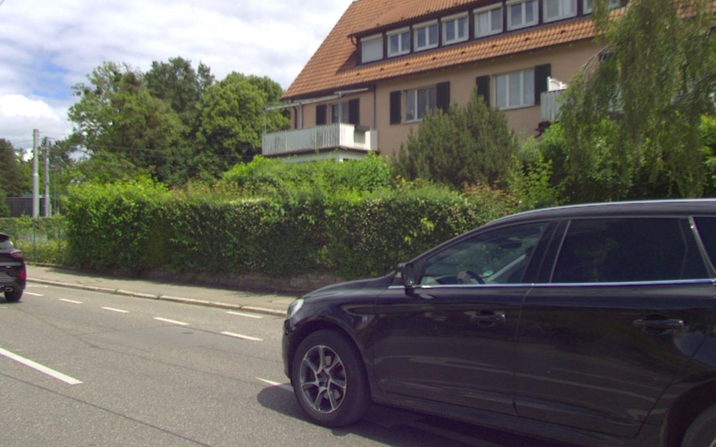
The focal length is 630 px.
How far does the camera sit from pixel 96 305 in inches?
478

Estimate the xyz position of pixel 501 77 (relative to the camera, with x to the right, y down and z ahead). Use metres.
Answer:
(5.09, -5.07, 22.88)

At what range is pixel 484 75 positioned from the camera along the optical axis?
22.8 metres

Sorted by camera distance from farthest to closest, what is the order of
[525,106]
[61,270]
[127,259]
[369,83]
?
[369,83]
[525,106]
[61,270]
[127,259]

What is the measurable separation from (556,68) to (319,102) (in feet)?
33.6

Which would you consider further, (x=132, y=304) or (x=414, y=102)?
(x=414, y=102)

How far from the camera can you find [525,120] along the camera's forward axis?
21.9m

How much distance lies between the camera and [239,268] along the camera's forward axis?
48.8 ft

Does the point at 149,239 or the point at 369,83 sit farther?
the point at 369,83

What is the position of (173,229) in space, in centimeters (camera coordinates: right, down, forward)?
(-484, 16, 1611)

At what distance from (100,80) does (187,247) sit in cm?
4767

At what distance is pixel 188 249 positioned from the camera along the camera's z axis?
15847mm

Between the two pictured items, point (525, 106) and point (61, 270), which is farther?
point (525, 106)

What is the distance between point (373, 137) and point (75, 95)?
137ft

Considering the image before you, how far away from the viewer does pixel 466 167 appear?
614 inches

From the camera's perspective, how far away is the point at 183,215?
15.8 m

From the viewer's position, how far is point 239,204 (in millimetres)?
14489

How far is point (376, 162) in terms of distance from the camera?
71.8 feet

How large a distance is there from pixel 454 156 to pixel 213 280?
6757mm

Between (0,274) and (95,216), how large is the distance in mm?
6787

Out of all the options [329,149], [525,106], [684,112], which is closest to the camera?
[684,112]

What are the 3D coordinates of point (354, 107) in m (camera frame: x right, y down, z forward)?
(-0.15, -4.76, 26.28)

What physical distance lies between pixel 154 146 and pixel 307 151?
144 feet
